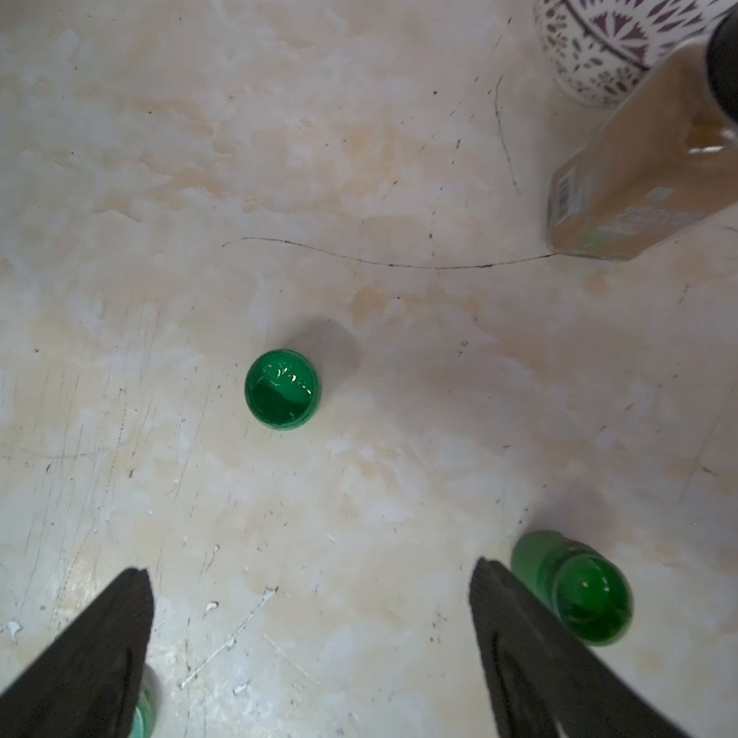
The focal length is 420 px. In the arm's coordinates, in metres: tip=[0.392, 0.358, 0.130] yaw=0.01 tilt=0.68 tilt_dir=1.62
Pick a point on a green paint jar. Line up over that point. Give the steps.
Green paint jar: pixel (580, 585)
Spot straight below the gripper: (319, 517)
Offset right in the image ≈ 0.100 m
Offset up in the image ≈ -0.018 m
Image right, in the arm's axes = (cos(yaw), sin(yaw)) = (cos(0.01), sin(0.01)) = (1.000, 0.010)
Image up, in the arm's axes = (-sin(yaw), cos(yaw)) = (-0.010, 1.000)
Move = offset right * image right + offset up * image up = 0.100 * (1.000, 0.010) + (-0.018) * (-0.010, 1.000) = (0.100, -0.017) m
Target = tip + move = (0.392, 0.358) + (0.100, -0.017) = (0.492, 0.341) m
Distance to move = sqrt(0.100^2 + (-0.017)^2) = 0.101 m
Already lined up (within 0.02 m)? 0.101 >= 0.02, so no
